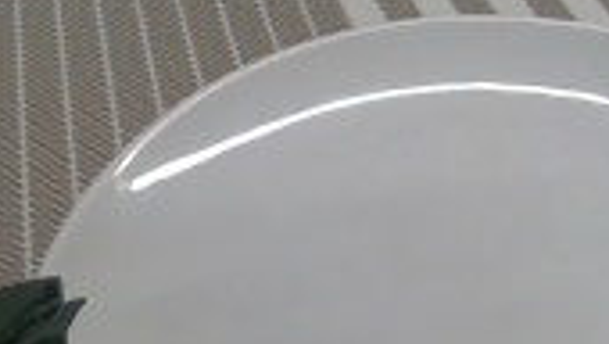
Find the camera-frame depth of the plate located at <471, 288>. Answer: About 169 mm.
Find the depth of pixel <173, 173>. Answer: About 181 mm.
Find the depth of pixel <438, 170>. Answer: About 194 mm.
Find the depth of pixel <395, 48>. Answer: About 212 mm.
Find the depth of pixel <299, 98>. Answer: About 201 mm.
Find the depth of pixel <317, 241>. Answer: About 179 mm.
